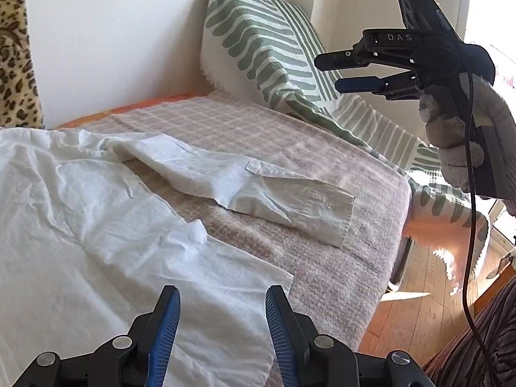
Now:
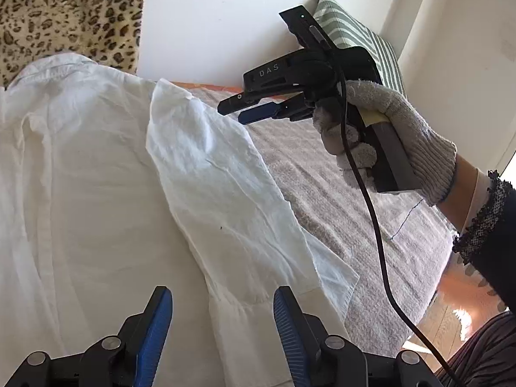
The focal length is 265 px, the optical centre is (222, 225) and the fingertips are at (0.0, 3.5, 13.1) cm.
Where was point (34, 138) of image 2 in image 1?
out of view
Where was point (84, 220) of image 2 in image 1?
[13, 303]
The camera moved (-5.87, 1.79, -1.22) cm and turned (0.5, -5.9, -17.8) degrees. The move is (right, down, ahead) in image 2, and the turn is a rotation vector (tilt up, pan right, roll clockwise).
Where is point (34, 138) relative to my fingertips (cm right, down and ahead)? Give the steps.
Same point in image 1: out of view, so can't triangulate
Depth by eye ≈ 23.1 cm
Right of the camera ≈ -21.1 cm
Down from the camera ≈ -9.8 cm
From the fingertips = (right, down, depth) - fingertips = (-21.1, -9.8, 23.1) - (0.0, 3.5, 13.1) = (-21.1, -13.3, 10.0) cm
Between the fingers? no
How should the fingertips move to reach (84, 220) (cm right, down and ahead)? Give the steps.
Same point in image 1: (13, 303)
Lens distortion: too large to triangulate
Depth by eye ≈ 19.4 cm
Right of the camera ≈ -11.2 cm
Down from the camera ≈ -0.4 cm
From the fingertips = (right, down, depth) - fingertips = (-11.2, -0.4, 19.4) - (0.0, 3.5, 13.1) = (-11.2, -3.9, 6.3) cm
Between the fingers? no
